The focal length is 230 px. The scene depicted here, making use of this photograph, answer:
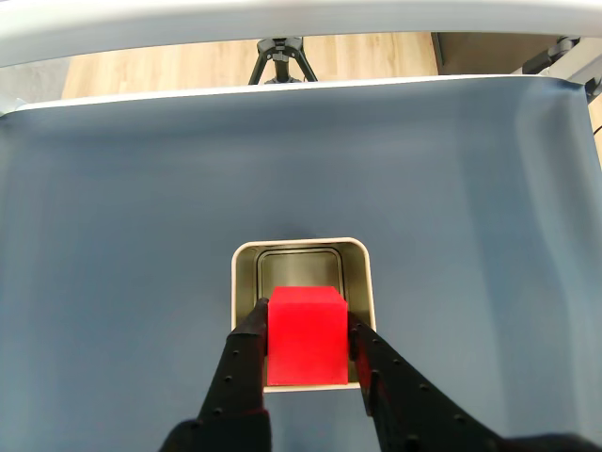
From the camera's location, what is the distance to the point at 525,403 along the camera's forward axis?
0.21m

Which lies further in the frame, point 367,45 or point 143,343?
point 367,45

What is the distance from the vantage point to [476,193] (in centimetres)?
24.5

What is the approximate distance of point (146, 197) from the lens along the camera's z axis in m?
0.24

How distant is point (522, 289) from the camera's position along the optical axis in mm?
231

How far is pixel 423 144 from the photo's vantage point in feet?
0.82

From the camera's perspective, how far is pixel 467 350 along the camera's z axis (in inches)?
8.81

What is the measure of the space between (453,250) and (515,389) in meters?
0.14

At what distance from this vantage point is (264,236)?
24.1 cm

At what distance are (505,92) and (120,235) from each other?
0.45 m

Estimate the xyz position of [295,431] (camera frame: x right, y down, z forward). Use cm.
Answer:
(0.1, 17.5, 19.6)

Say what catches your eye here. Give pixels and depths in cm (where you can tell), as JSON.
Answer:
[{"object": "dark blue mat", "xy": [112, 235], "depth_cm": 24.2}, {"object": "cube", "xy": [307, 335]}, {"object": "tin", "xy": [366, 283]}]

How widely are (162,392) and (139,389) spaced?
0.90 inches

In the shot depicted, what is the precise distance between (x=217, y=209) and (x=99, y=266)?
5.31 inches

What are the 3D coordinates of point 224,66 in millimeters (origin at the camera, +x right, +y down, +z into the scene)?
(-310, -706, 1020)

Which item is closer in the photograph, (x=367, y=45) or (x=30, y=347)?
(x=30, y=347)

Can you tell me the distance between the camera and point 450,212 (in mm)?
244
